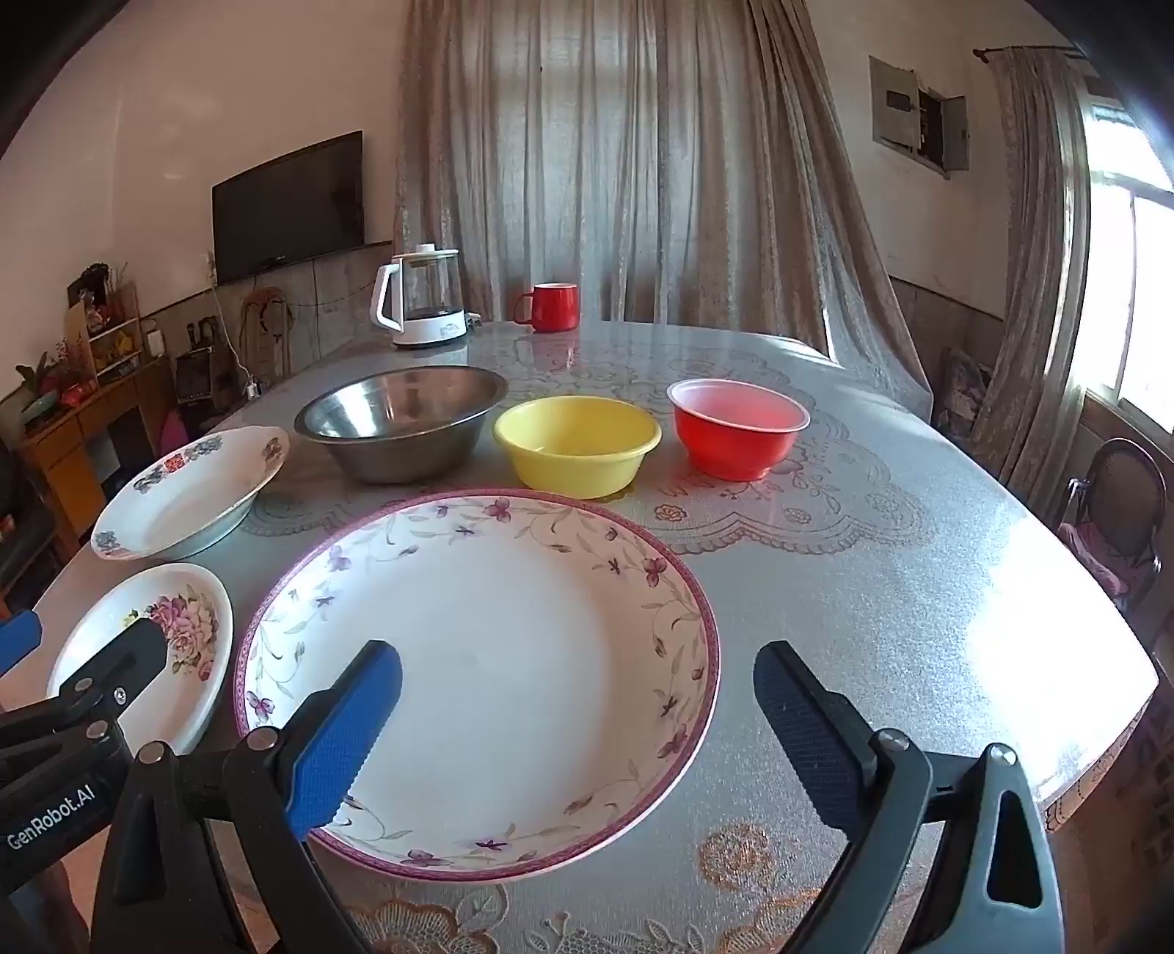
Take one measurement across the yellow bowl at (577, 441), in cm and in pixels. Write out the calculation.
Physical size ≈ 9.6 cm
Edges: (501, 447), (654, 447)
Size in pixels = 654 - 501 = 153 px
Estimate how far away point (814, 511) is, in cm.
30.0
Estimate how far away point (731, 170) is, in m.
1.371
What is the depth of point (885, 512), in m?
0.300
